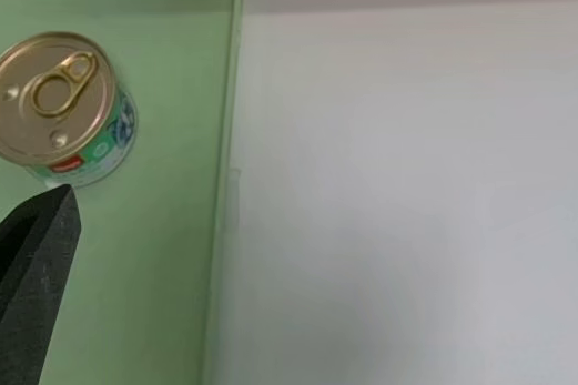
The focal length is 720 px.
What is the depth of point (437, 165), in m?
0.324
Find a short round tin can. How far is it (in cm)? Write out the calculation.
Location: (53, 102)
Edges: (14, 47), (93, 180)
Span in pixels = sqrt((93 - 14)^2 + (180 - 47)^2) = 155 px
Real span ≈ 7.2 cm
Depth = focal length * real span / span in pixels = 720 * 7.2 / 155 = 33.4 cm
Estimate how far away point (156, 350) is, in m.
0.315
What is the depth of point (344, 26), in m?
0.354
